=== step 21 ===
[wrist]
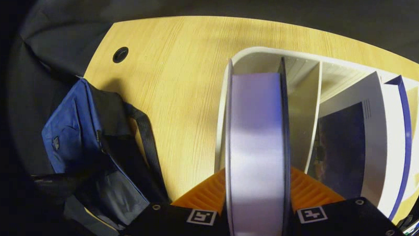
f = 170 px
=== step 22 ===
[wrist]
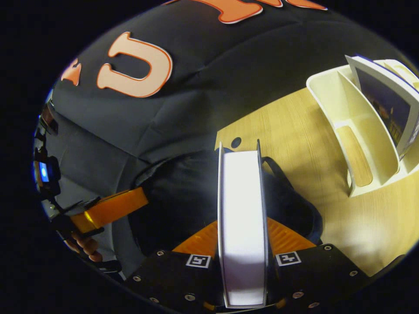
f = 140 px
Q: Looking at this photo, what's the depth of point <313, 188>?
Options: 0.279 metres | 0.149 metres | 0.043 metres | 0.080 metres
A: 0.279 metres
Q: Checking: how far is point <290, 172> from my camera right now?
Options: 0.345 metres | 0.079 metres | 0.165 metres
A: 0.345 metres
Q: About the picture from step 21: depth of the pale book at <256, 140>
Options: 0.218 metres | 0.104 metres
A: 0.104 metres
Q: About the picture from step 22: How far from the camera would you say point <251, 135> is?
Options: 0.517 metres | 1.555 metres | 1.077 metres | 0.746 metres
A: 0.517 metres
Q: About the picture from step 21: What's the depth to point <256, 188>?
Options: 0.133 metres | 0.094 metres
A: 0.094 metres
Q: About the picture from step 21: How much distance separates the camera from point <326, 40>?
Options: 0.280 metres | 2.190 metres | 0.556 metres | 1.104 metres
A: 0.280 metres
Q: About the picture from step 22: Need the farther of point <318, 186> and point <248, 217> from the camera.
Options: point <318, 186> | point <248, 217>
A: point <318, 186>
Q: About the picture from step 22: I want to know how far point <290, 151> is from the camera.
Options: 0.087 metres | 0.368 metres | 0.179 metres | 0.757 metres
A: 0.368 metres
